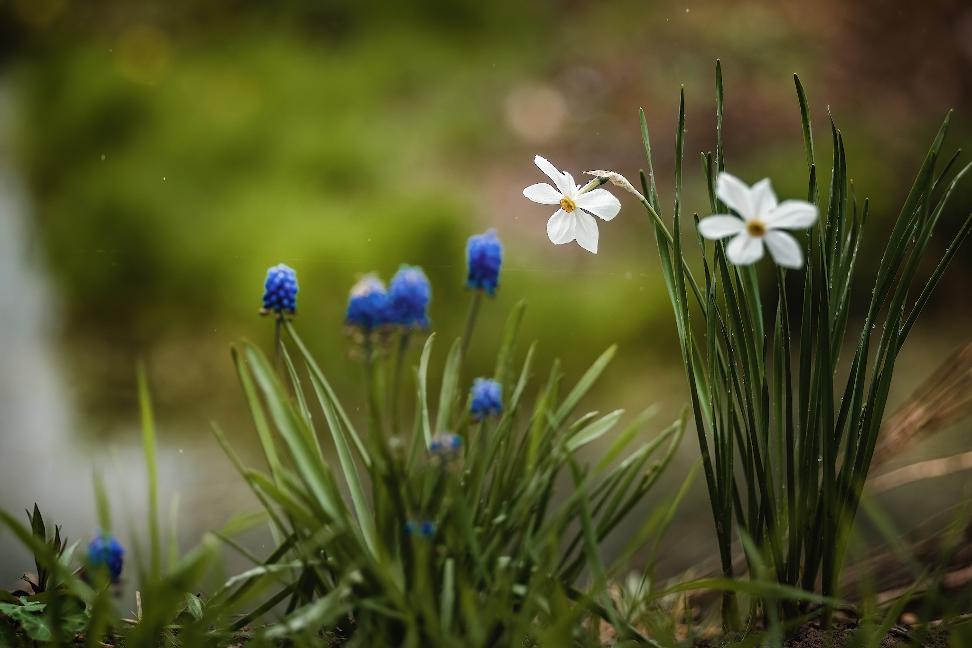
How much more depth does the green flower stem at x=671, y=245 have than the flower stem at x=370, y=388?

About 4.5 inches.

How much more depth does point x=820, y=520 have than the blue grape hyacinth at x=484, y=261?

About 2.4 inches.

How much more depth does point x=865, y=430 have than point x=394, y=505?

About 3.2 inches.

Point x=536, y=461 is how far from the camera?

15.9 inches.

Distance from point x=536, y=461 to the blue grape hyacinth at x=484, y=261?

My estimate is 4.1 inches.

Tell me the distance between the green flower stem at x=671, y=245 and the flower stem at x=370, y=388.

Looks like 8.3 inches.

